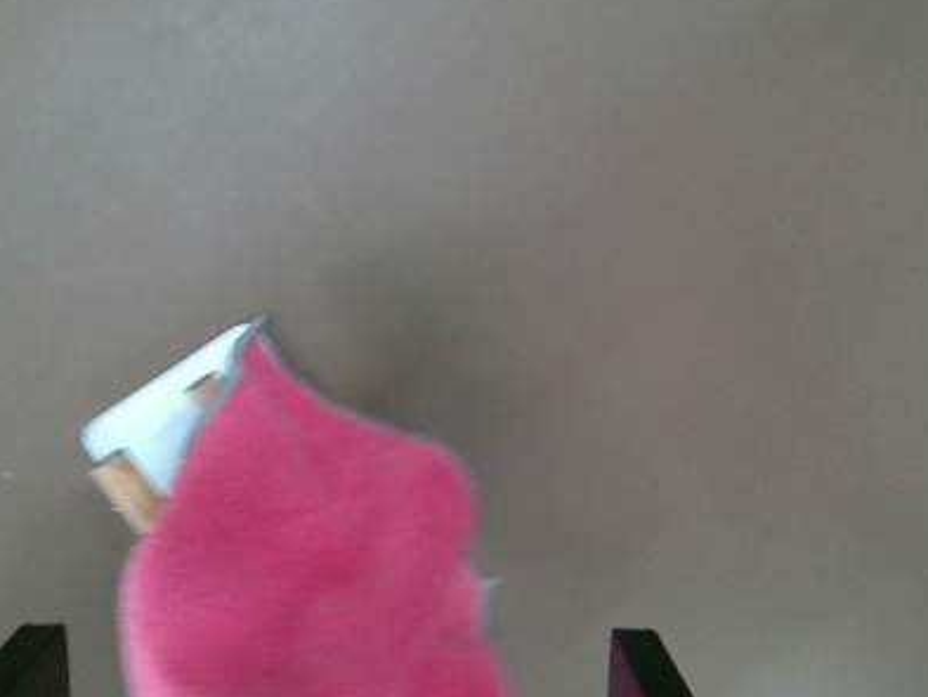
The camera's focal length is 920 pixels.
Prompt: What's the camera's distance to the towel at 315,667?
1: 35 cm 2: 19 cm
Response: 1

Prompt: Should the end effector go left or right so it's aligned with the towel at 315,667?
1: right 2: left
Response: 2

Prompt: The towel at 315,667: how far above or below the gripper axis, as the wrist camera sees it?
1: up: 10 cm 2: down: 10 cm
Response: 2

